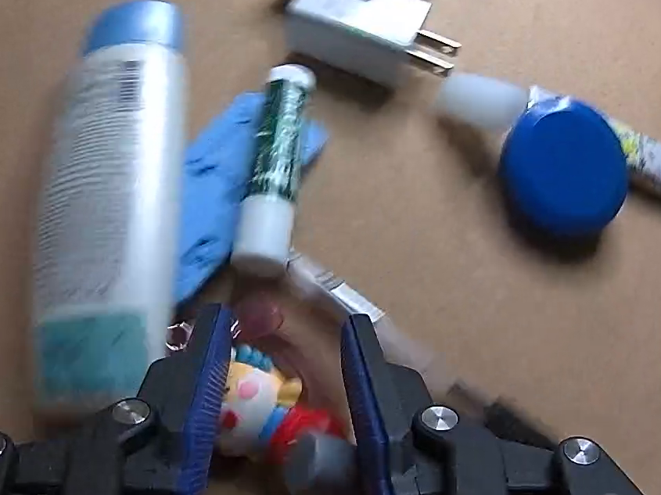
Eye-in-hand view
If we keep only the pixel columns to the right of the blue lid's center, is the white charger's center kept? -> no
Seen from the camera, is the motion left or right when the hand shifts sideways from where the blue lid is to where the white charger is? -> left
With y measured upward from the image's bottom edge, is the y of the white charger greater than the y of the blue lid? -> yes
